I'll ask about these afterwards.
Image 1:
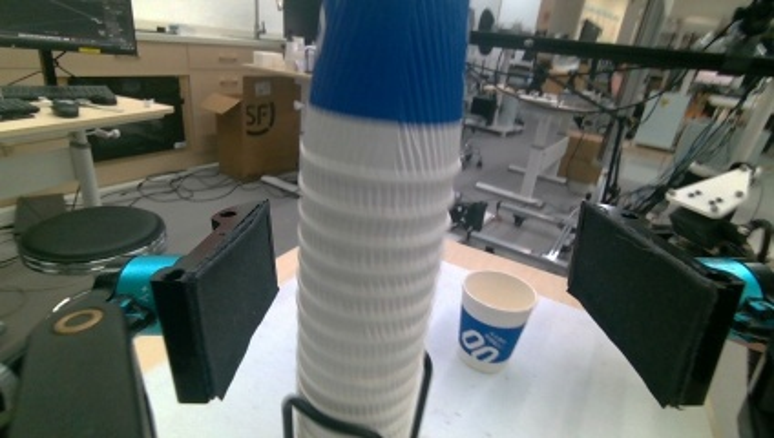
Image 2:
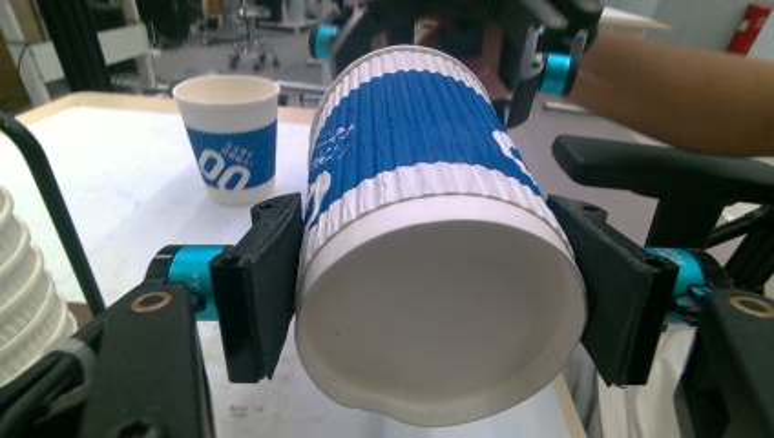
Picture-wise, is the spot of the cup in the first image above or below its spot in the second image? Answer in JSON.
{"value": "below"}
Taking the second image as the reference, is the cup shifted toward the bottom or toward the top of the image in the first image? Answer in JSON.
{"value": "toward the bottom"}
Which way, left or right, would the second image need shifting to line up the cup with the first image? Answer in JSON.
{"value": "right"}
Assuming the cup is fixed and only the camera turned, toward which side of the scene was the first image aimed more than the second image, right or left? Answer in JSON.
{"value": "left"}
